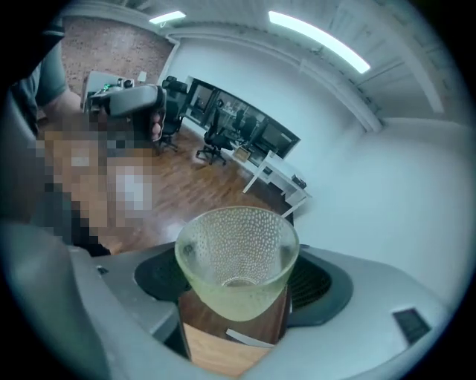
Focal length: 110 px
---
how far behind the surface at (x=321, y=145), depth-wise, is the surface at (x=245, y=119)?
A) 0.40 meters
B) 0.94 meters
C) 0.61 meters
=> C) 0.61 meters
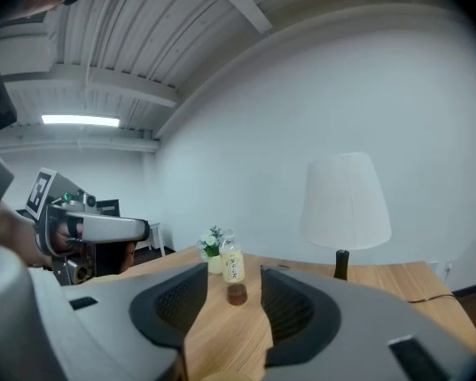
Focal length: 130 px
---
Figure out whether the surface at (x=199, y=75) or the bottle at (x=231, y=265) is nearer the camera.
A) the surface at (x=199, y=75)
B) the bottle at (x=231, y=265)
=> B) the bottle at (x=231, y=265)
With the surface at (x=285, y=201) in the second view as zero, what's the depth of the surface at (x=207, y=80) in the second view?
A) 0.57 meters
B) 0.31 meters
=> B) 0.31 meters
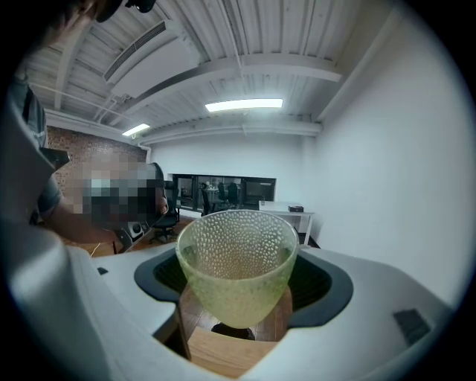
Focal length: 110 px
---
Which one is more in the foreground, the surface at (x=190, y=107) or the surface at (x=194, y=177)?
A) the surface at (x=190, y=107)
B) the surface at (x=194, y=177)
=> A) the surface at (x=190, y=107)
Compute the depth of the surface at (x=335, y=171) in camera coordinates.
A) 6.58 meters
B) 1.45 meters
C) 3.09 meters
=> B) 1.45 meters
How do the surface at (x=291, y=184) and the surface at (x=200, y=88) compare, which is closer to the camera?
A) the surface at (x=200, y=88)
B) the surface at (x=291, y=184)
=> A) the surface at (x=200, y=88)
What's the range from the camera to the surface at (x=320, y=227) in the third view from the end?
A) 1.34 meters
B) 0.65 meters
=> A) 1.34 meters
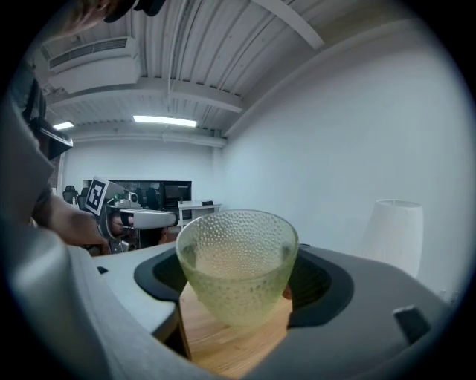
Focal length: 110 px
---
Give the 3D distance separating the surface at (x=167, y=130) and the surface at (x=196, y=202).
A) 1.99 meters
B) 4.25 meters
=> A) 1.99 meters
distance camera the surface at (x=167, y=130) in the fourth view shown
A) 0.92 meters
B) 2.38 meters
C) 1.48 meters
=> B) 2.38 meters
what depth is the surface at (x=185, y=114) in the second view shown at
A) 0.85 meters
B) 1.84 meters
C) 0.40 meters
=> B) 1.84 meters
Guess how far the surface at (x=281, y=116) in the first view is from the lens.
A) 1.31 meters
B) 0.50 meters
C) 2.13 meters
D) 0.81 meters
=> C) 2.13 meters
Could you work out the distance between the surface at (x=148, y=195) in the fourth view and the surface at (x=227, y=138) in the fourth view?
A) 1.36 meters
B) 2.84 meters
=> B) 2.84 meters
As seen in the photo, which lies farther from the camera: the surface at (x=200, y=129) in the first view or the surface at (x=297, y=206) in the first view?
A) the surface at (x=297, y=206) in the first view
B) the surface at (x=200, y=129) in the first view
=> B) the surface at (x=200, y=129) in the first view
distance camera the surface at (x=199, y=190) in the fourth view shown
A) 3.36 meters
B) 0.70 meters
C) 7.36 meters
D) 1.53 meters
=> A) 3.36 meters
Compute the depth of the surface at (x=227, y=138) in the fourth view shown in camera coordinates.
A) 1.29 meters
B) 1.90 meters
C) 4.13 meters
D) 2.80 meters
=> D) 2.80 meters
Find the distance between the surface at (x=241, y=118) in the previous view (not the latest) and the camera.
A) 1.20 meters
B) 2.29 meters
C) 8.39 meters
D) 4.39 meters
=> B) 2.29 meters
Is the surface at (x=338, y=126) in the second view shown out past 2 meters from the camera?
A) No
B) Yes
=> A) No
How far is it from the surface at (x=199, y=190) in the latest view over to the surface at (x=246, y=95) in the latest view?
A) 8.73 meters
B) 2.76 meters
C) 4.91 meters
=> B) 2.76 meters
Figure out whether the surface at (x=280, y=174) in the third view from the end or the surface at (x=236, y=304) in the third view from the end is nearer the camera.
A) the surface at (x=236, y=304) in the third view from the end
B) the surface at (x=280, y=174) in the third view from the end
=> A) the surface at (x=236, y=304) in the third view from the end
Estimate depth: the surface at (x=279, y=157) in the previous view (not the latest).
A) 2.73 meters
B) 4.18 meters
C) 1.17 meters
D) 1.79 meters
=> A) 2.73 meters
